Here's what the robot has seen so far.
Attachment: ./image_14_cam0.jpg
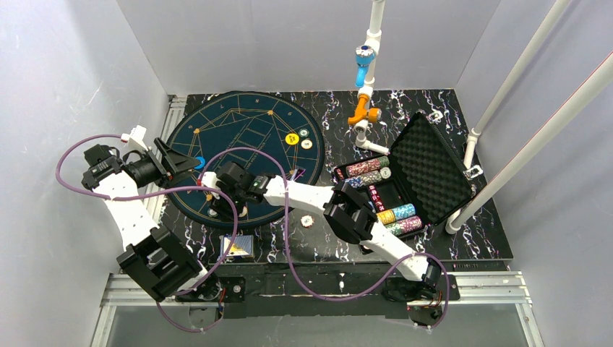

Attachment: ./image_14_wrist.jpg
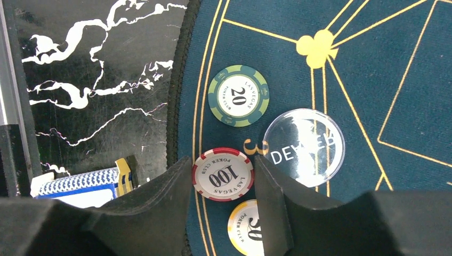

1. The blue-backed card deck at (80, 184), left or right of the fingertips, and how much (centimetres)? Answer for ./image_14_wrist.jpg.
Left: 10.1cm
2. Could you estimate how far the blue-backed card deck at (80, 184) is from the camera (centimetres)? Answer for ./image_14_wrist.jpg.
16.1cm
